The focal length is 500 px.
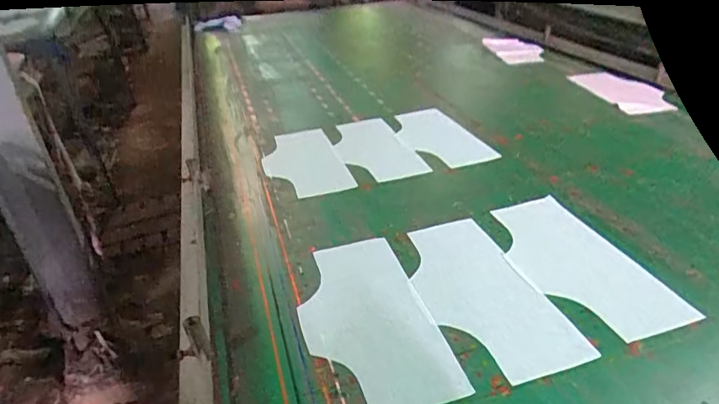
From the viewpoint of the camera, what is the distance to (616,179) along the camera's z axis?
3.336 ft

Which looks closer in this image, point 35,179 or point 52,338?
point 35,179

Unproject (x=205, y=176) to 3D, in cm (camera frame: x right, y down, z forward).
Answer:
(-33.5, -5.6, 108.9)

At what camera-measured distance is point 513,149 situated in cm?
119.0

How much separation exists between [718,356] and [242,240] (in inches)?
28.42

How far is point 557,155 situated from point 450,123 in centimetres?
36.0

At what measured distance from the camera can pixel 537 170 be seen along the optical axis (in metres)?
1.069

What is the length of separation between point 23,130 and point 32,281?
1.289m

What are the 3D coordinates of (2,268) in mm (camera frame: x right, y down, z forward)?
(-1564, 290, 2190)

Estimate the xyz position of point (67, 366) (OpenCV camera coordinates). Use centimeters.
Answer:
(-100.7, 56.8, 172.3)

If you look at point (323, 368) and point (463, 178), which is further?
point (463, 178)

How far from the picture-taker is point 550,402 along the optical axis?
0.556m

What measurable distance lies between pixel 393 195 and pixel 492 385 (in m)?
0.491

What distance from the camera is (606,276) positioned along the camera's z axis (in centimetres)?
73.2

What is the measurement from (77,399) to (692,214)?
72.73 inches

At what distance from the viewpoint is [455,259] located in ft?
2.612

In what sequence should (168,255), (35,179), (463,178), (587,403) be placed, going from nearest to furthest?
(587,403) → (463,178) → (35,179) → (168,255)

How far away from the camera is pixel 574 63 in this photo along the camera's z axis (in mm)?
1759

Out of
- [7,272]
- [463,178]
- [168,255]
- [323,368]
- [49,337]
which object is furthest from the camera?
[168,255]

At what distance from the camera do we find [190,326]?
0.616 metres

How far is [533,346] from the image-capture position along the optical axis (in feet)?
2.027

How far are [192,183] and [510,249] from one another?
697mm

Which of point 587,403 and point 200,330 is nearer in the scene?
point 587,403
